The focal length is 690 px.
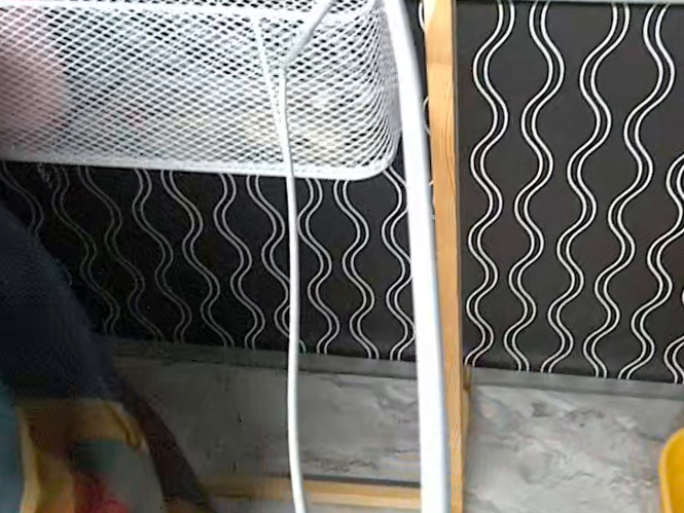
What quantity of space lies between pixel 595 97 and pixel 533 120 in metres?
0.05

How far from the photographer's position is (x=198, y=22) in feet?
1.32

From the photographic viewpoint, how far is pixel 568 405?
25.93 inches

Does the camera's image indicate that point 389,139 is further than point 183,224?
No

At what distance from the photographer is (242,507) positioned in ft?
2.07

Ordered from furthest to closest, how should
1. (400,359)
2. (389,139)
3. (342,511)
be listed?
(400,359) → (342,511) → (389,139)

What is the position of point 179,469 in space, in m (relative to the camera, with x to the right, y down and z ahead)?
(-0.097, 0.124, 0.444)

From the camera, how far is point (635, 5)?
475 mm

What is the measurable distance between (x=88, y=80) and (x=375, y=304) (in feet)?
1.15

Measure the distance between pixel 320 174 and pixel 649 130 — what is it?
0.27 m

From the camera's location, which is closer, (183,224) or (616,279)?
(616,279)

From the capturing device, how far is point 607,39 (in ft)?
1.62

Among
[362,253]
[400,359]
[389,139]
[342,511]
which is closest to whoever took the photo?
[389,139]

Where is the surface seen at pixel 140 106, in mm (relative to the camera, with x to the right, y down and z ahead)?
(-118, -84, 452)

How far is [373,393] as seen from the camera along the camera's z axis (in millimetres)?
697

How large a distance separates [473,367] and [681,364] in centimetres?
21.6

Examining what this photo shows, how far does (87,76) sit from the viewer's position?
0.45 m

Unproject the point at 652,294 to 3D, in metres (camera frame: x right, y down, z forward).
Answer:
(0.299, 0.034, 0.622)

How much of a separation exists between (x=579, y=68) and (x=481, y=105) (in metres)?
0.08

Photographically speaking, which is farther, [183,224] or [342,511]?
[183,224]

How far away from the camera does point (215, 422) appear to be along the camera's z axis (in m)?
0.70

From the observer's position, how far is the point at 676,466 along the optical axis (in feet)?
1.84

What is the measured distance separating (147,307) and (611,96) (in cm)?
51.7
